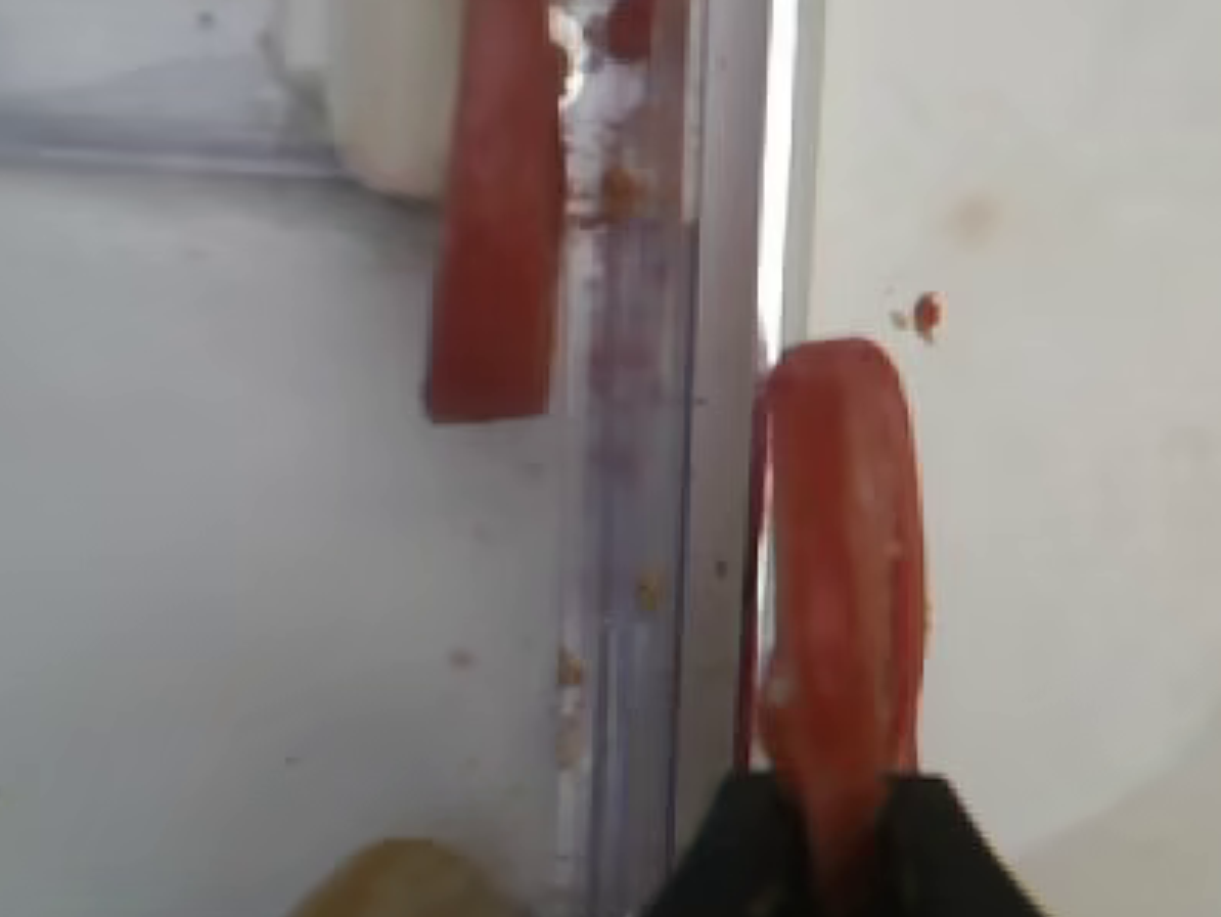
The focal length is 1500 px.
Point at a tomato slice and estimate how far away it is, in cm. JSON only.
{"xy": [495, 326], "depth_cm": 15.1}
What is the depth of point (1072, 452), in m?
0.222
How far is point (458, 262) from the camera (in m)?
0.149
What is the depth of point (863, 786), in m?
0.106
